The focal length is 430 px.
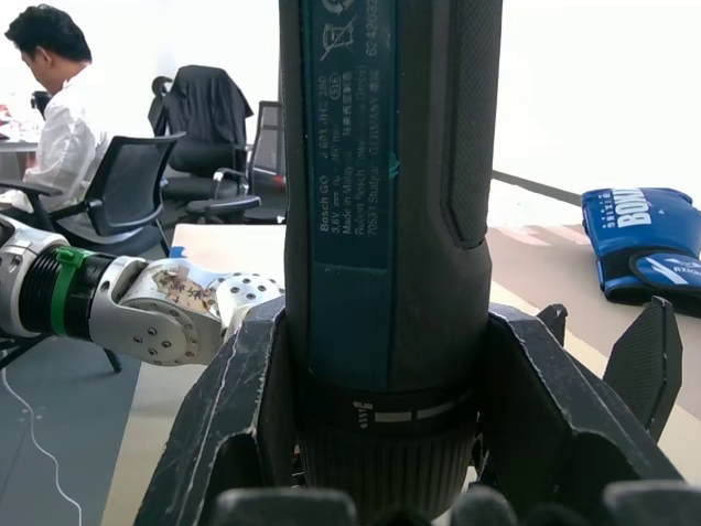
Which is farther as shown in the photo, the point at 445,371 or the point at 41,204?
the point at 41,204

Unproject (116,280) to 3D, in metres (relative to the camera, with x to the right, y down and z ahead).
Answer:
(-0.138, 0.011, 0.257)

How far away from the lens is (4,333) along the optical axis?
259 millimetres

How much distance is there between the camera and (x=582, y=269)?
24.06 inches

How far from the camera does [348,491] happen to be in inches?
3.15

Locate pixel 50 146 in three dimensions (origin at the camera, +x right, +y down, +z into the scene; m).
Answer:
(-0.929, -0.361, 1.335)

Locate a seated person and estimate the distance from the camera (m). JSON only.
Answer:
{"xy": [54, 103], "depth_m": 1.359}

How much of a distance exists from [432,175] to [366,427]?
0.142 ft

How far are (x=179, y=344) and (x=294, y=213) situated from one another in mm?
220

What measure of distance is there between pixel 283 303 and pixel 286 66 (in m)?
0.042

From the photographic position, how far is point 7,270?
0.244 meters

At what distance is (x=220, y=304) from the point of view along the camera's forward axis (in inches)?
10.39

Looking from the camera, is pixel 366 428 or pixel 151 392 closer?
pixel 366 428

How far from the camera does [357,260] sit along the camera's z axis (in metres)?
0.066

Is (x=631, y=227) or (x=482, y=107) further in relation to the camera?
(x=631, y=227)

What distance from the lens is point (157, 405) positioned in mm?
295

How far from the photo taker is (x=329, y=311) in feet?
0.230

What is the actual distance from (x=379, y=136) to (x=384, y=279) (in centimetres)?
2.1
